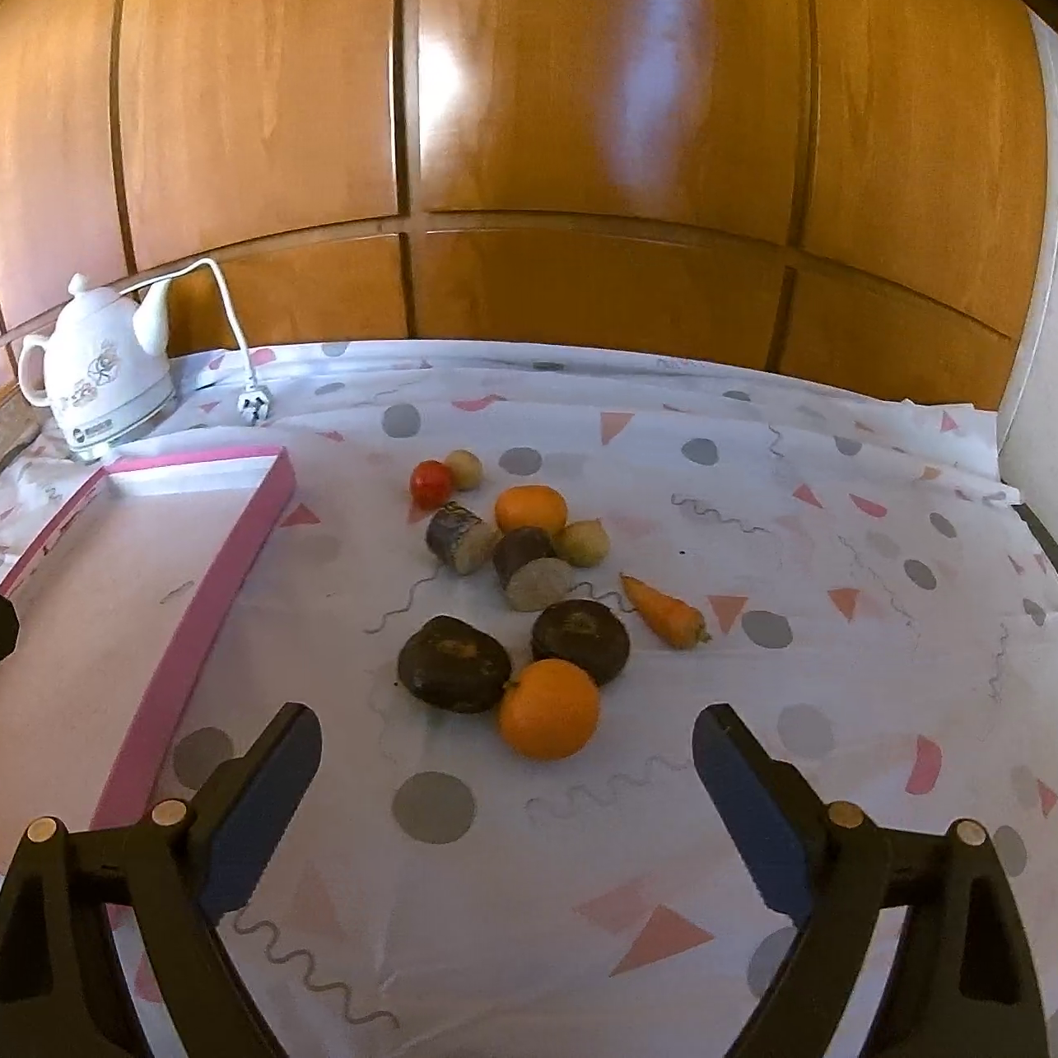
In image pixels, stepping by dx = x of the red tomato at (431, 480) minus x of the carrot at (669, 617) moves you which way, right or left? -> left
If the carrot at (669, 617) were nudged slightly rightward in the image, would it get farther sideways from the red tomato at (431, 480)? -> yes
